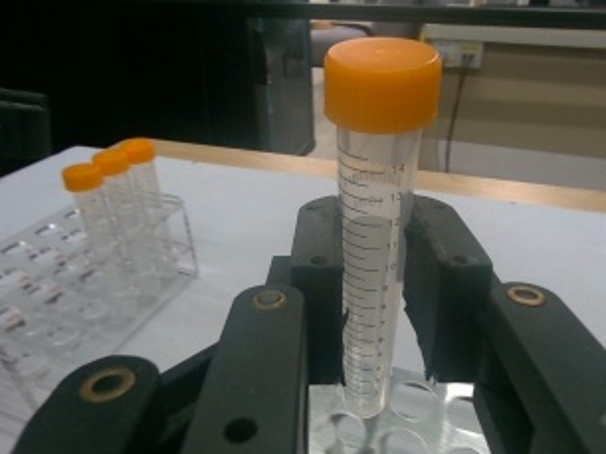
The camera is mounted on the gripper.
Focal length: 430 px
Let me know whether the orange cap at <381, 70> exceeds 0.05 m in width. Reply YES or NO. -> NO
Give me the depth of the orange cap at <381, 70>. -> Looks like 7 cm.
